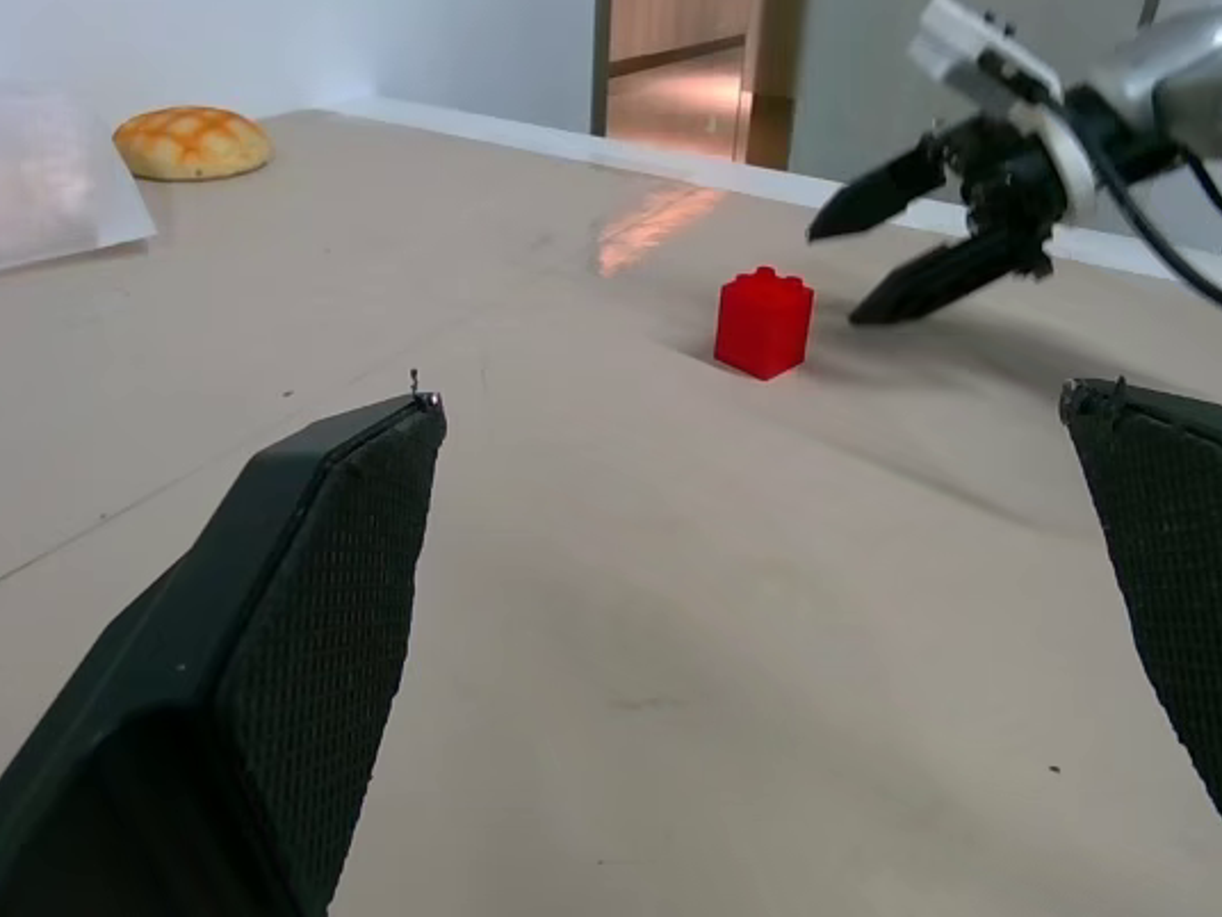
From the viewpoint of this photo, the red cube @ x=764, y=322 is 40 cm away.
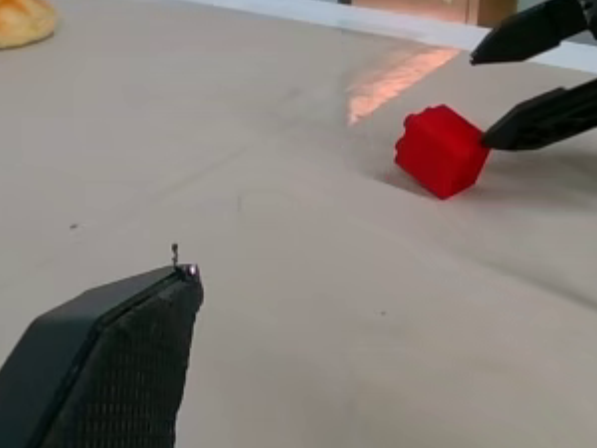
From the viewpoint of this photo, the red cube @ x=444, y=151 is 41 cm away.
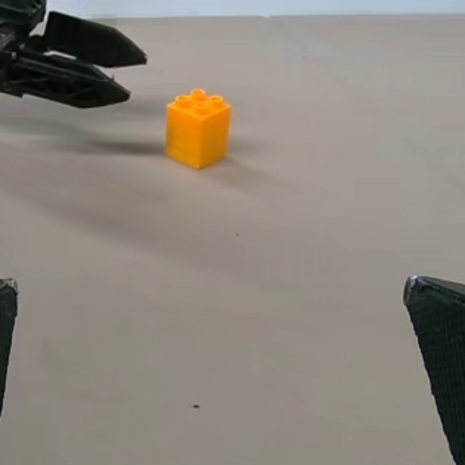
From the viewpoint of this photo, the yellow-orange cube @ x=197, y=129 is 36 cm away.
